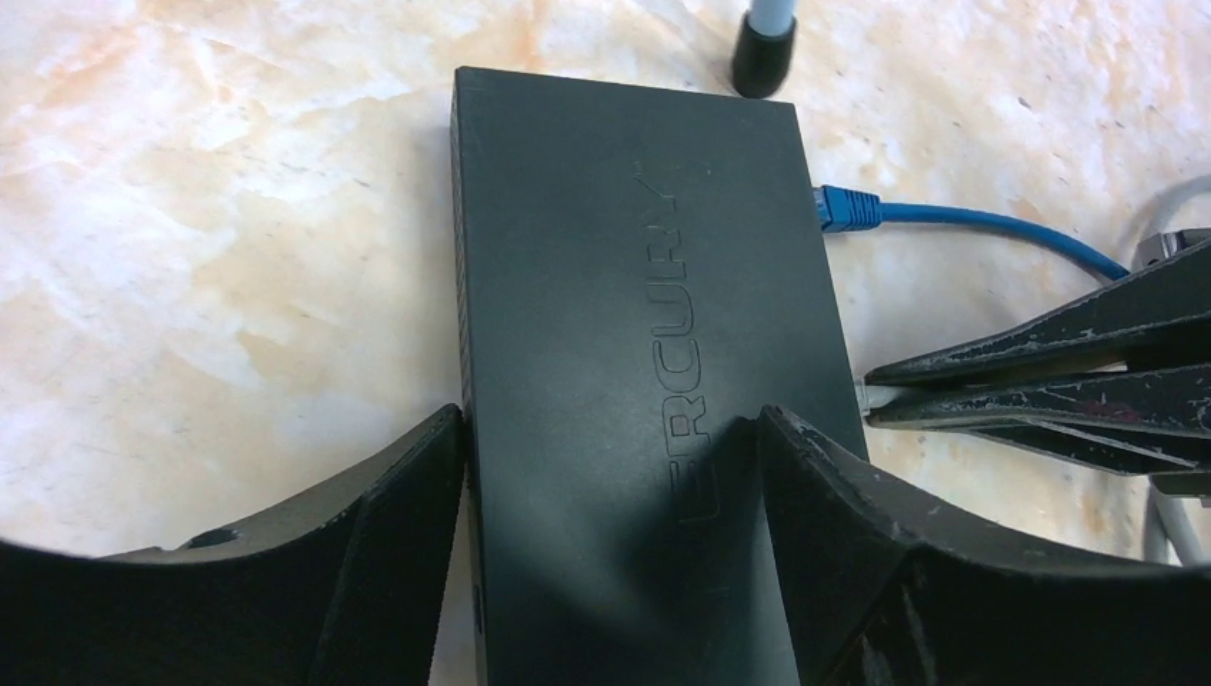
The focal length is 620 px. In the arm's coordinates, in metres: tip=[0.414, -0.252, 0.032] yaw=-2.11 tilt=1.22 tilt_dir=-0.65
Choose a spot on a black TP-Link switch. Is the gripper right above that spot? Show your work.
Black TP-Link switch: pixel (649, 306)
Spot straight below the gripper: (615, 423)
Offset right in the picture ≈ 0.006 m
Offset up in the picture ≈ 0.027 m
Picture right, in the arm's axes = (cos(yaw), sin(yaw)) = (cos(-2.11), sin(-2.11)) = (-0.513, -0.858)
Picture up, in the arm's axes = (-sin(yaw), cos(yaw)) = (0.858, -0.513)
Move = offset right * picture right + offset up * picture up = 0.006 * (-0.513, -0.858) + 0.027 * (0.858, -0.513) = (0.020, -0.019) m
Target = tip + move = (0.414, -0.252) + (0.020, -0.019) = (0.434, -0.271) m
Length of the move = sqrt(0.020^2 + (-0.019)^2) = 0.028 m
Lined up (within 0.02 m)? 0.028 >= 0.02, so no
